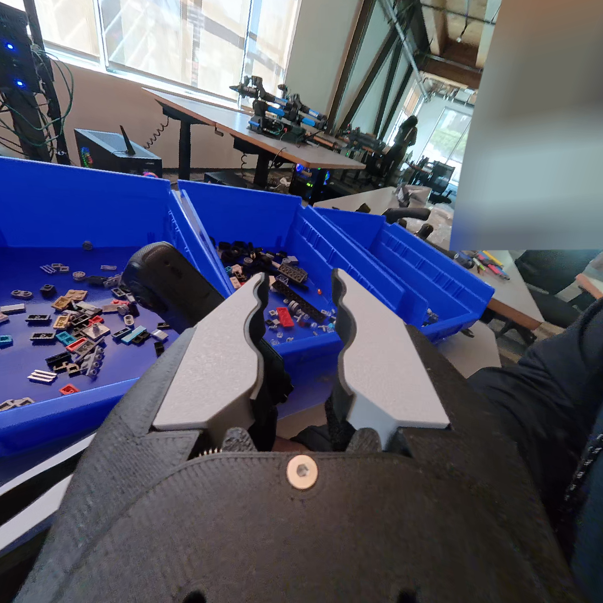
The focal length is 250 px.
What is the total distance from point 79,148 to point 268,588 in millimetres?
2217

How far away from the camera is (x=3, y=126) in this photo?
1.474 m

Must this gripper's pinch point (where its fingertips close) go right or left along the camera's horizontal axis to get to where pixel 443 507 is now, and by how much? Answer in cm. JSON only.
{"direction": "right", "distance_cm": 2.5}

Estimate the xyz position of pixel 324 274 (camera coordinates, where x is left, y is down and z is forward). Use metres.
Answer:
(-0.039, -0.046, 0.422)

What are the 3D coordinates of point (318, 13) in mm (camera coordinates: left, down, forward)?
(-224, -3837, 3376)

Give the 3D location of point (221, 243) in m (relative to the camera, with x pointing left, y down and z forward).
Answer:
(0.138, -0.100, 0.435)

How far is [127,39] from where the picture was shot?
198.7 cm

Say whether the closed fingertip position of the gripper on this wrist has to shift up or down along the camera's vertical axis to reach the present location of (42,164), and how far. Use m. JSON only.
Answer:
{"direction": "up", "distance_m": 0.137}

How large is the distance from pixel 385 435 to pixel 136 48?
320.5cm

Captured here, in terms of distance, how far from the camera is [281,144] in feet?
5.750

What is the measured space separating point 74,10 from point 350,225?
2.679 m

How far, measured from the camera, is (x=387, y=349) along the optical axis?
3.29 inches

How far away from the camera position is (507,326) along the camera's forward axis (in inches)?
83.78

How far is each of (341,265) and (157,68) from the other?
3049mm

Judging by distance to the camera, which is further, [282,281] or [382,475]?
[282,281]

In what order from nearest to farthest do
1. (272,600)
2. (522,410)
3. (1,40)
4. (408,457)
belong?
(272,600), (408,457), (522,410), (1,40)

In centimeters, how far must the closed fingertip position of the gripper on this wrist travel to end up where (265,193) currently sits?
33.4

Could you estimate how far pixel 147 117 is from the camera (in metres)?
2.332

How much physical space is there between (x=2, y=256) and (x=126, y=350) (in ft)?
0.668

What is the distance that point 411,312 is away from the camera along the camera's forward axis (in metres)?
0.333

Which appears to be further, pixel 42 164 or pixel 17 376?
pixel 42 164

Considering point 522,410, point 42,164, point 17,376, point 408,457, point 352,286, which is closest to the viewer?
point 408,457

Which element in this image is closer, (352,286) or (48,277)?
(352,286)

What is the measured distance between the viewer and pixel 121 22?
191.4cm

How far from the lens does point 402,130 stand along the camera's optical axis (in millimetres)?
4583

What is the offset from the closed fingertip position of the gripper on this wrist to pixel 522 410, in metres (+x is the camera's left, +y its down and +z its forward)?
(-0.206, 0.118, 0.084)

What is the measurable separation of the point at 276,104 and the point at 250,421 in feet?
7.677
